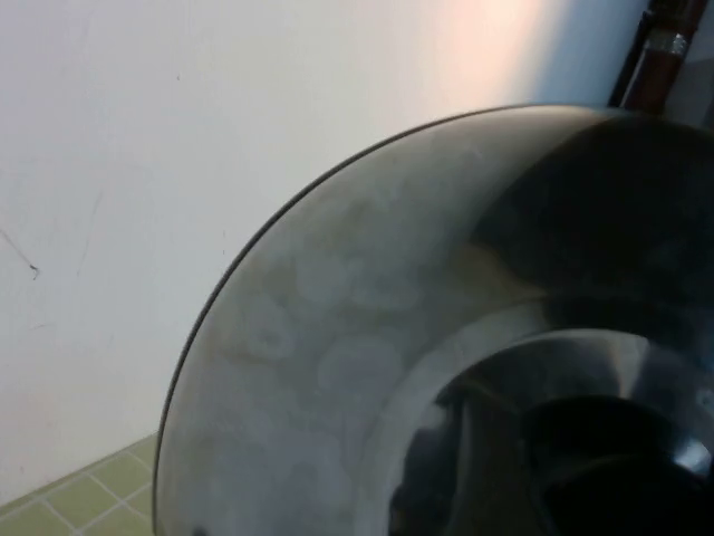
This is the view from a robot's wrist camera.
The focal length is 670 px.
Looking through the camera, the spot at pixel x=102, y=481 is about 59.6cm away.
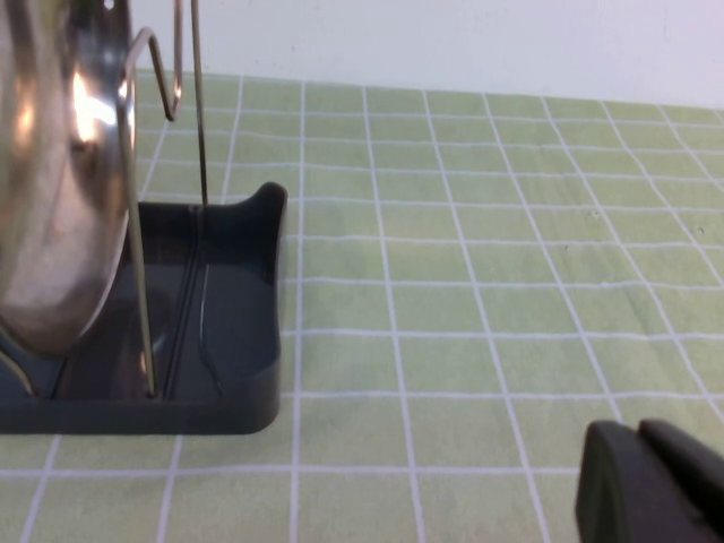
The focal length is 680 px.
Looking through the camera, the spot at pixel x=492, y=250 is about 42.2cm away.
